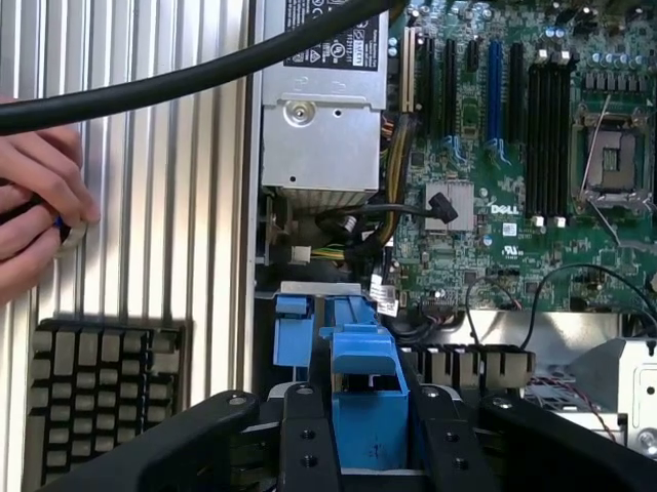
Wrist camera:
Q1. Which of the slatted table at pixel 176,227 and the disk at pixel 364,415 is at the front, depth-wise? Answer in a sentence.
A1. Pretty sure it's the disk.

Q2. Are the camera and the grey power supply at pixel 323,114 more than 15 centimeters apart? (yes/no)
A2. yes

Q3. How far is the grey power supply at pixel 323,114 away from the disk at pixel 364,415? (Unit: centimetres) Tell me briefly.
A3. Best guess: 16 centimeters.

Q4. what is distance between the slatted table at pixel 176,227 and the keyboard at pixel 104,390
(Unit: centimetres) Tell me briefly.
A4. Looks like 15 centimeters.

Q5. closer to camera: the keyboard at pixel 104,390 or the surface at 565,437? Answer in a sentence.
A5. The surface at 565,437 is closer.

